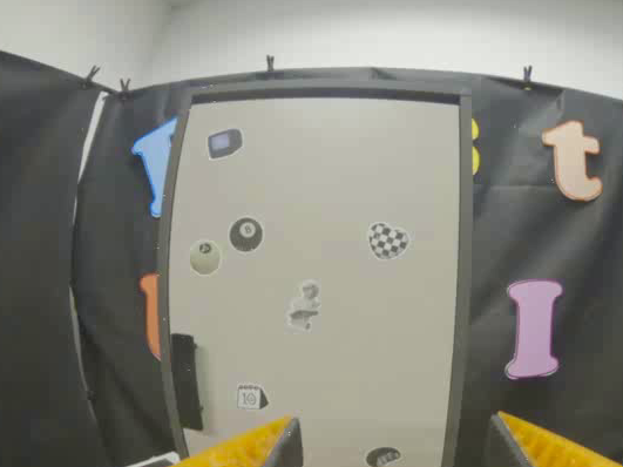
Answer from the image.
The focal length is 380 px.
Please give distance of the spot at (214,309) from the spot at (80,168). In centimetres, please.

102.4 cm

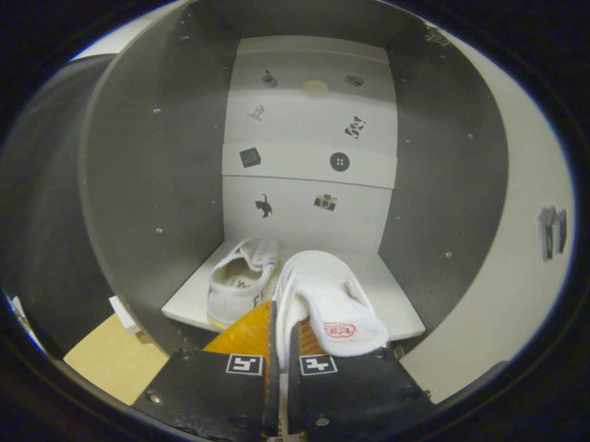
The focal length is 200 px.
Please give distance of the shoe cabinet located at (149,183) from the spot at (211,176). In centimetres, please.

15.1 cm

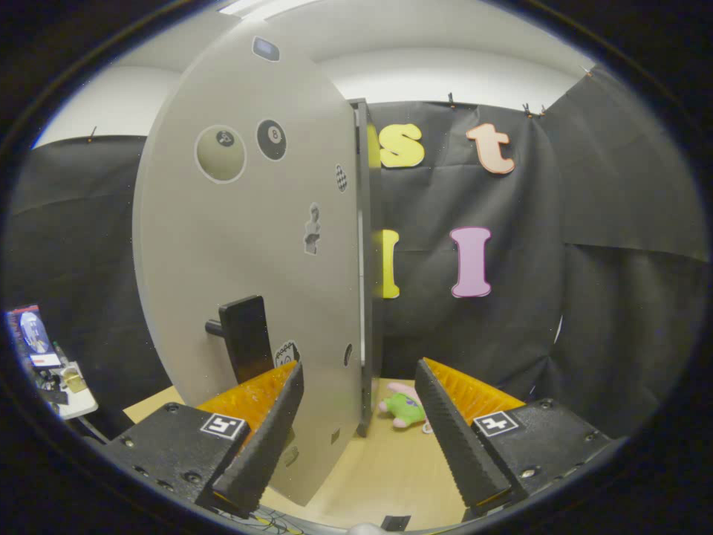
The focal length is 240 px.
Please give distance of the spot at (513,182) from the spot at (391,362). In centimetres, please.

98.5 cm

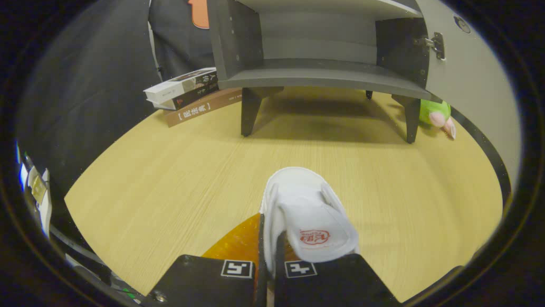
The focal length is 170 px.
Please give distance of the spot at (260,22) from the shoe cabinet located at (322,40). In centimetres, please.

18.5 cm

